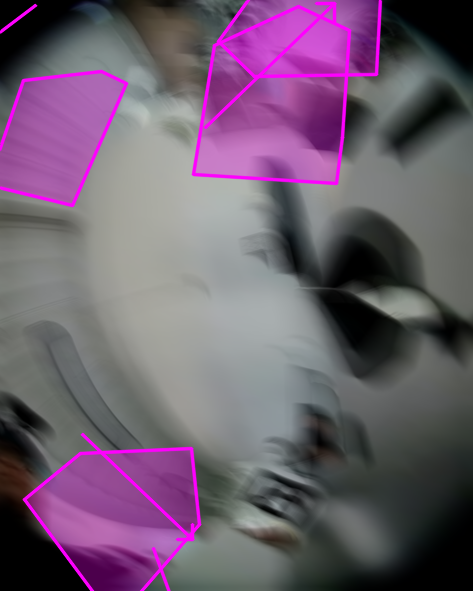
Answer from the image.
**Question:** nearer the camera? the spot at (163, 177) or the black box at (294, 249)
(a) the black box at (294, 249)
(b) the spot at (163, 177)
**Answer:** a

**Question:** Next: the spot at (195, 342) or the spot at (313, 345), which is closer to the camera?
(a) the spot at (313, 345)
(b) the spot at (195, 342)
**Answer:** a

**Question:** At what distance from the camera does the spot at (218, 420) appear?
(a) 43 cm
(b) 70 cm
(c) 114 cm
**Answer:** c

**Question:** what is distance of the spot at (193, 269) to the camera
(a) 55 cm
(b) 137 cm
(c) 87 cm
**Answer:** c

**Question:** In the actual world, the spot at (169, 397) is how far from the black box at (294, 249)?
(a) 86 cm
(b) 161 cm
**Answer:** b

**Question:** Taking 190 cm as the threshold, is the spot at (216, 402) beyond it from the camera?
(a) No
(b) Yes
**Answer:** a

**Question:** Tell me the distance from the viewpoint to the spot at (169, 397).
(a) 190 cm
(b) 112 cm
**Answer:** b

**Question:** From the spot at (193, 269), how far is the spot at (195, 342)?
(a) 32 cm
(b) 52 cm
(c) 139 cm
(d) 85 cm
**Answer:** b

